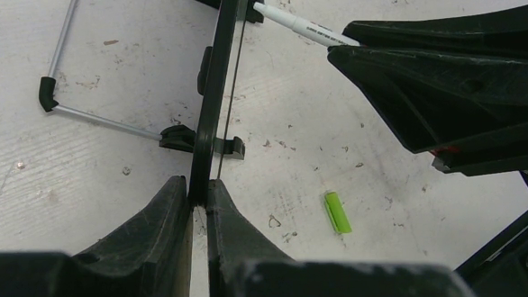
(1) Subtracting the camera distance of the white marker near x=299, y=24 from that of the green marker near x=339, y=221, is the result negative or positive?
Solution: positive
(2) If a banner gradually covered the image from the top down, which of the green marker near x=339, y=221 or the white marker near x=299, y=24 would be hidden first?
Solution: the white marker
